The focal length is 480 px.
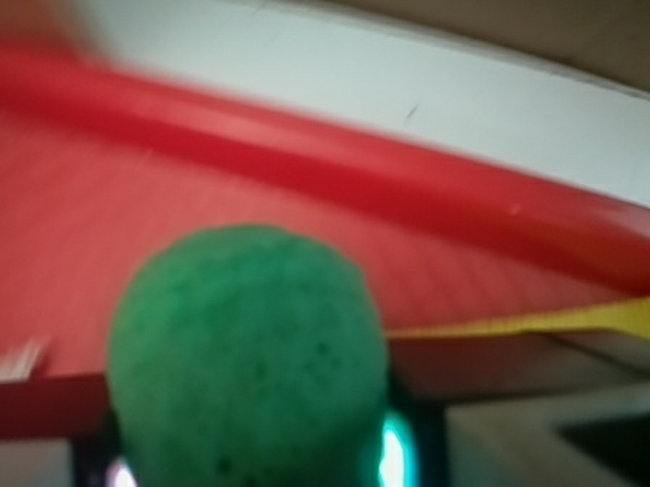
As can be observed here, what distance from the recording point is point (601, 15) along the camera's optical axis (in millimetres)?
129

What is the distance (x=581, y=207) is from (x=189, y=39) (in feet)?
0.38

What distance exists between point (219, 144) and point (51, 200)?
0.05 meters

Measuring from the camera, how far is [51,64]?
0.371ft

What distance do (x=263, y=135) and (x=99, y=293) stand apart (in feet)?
0.20

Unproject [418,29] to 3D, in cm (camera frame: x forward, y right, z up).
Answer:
(14.6, 2.9, 6.5)

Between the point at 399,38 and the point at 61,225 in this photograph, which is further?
the point at 399,38

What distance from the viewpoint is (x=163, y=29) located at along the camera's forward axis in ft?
0.44

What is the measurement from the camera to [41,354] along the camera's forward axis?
116 mm

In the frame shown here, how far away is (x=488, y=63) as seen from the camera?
0.15 meters

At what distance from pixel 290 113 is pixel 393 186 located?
0.102ft

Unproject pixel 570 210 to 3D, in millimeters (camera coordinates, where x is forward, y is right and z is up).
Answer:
(121, 59, 8)

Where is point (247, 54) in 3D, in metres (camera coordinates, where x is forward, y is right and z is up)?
(0.137, -0.022, 0.056)

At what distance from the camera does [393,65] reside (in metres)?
0.14

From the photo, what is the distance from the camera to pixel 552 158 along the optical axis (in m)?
0.15

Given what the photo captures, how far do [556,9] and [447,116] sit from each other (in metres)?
0.04

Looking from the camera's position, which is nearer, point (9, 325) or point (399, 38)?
point (9, 325)

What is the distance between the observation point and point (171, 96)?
114 mm

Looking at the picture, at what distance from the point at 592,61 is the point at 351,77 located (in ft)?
0.24

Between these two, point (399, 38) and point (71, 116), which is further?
point (399, 38)

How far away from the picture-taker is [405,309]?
13.0 cm
